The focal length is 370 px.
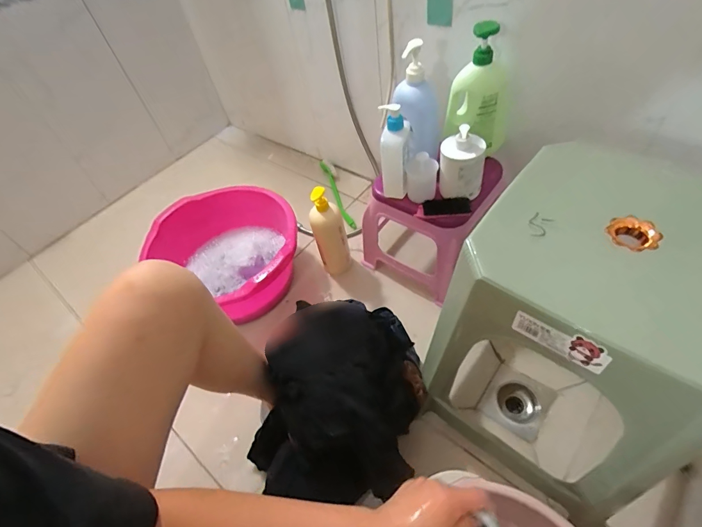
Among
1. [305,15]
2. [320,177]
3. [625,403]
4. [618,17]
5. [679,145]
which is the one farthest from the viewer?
[320,177]

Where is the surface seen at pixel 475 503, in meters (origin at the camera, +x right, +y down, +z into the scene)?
(0.131, 0.253, 0.393)

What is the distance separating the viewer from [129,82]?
5.375 ft

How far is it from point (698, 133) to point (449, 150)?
40.9 cm

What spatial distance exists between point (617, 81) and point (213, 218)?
0.996 m

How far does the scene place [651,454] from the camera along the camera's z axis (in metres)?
0.402

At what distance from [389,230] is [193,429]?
77.5 centimetres

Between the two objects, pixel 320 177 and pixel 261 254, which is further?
pixel 320 177

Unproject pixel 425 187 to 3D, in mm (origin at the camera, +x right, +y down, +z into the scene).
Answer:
(157, -160, 785)

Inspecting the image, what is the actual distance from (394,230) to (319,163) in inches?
14.56

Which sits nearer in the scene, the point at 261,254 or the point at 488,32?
the point at 488,32

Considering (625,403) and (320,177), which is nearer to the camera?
(625,403)

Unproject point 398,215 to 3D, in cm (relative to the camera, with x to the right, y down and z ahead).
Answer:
(10.7, -10.9, 84.8)

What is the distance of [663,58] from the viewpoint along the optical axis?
59.2 centimetres

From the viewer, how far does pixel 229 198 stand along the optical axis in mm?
1054

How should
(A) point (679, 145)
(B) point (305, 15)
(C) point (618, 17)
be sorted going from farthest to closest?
(B) point (305, 15) > (A) point (679, 145) > (C) point (618, 17)

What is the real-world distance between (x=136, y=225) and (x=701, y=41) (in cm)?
158.8

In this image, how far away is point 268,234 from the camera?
3.623 ft

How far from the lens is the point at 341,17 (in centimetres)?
90.8

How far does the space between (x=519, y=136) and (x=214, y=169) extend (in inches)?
44.32

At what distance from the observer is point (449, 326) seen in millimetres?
520

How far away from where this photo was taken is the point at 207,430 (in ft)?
2.778

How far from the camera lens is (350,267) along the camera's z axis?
106.4cm
